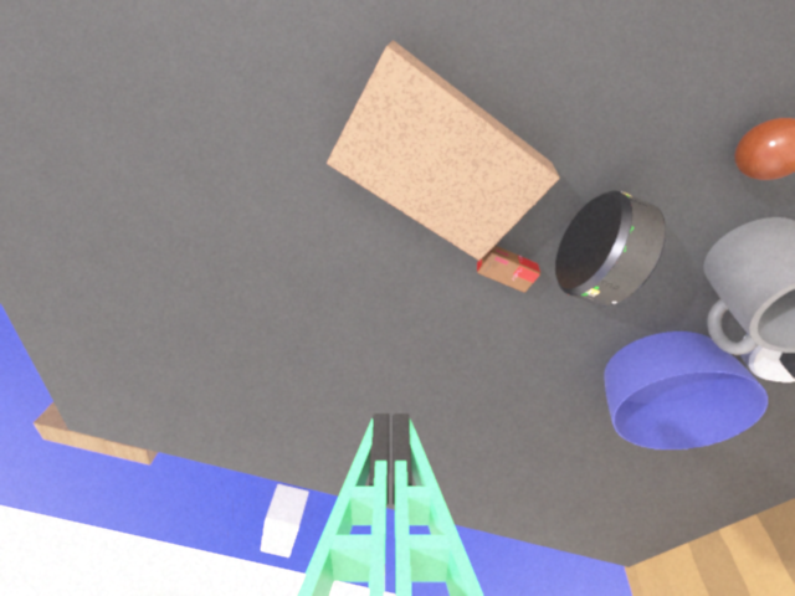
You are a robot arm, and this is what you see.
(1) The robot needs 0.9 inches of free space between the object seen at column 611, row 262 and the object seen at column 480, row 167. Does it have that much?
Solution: yes
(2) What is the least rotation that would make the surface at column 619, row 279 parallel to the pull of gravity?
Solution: 90°
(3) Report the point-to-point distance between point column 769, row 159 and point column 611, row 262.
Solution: 4.7 inches
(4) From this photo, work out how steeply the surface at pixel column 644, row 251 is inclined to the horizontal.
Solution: 33°
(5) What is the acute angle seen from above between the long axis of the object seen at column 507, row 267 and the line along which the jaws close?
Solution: 21°
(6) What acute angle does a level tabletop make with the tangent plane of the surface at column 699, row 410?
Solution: 81°
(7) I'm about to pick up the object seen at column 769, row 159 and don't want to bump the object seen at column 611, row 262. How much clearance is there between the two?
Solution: 2.3 inches
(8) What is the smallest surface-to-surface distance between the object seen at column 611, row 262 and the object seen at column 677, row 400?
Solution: 4.7 inches
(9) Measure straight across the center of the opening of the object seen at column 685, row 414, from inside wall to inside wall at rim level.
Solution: 5.2 inches
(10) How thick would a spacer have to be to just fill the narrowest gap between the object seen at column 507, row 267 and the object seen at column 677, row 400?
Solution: 5.6 inches
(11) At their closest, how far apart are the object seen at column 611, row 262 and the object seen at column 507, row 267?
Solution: 0.7 inches
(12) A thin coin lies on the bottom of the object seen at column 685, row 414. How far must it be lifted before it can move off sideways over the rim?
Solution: 2.2 inches
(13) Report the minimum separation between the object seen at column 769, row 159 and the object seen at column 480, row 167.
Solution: 4.8 inches
